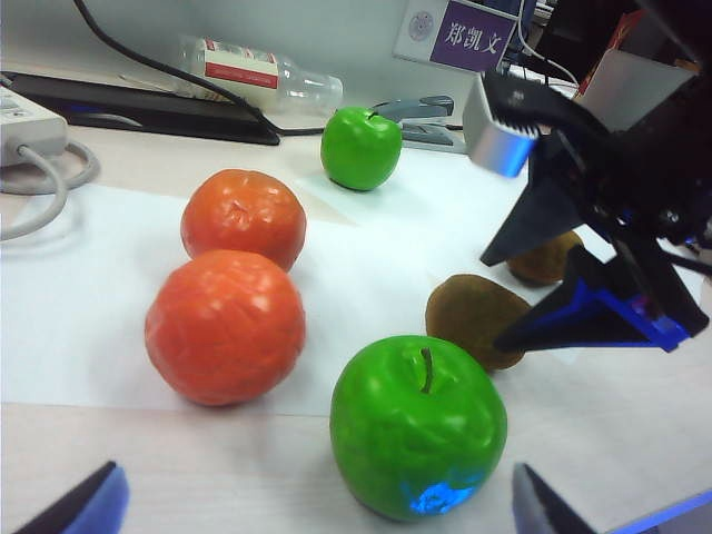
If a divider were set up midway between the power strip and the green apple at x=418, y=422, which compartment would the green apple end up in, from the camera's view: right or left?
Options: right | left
right
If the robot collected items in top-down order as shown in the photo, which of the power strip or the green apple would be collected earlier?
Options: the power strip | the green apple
the power strip
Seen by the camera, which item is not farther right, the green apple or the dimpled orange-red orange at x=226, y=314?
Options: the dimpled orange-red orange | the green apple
the dimpled orange-red orange
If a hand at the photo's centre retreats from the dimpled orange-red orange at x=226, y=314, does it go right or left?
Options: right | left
right
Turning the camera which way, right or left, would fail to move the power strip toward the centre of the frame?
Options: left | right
right
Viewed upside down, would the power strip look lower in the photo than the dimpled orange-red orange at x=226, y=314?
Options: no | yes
yes
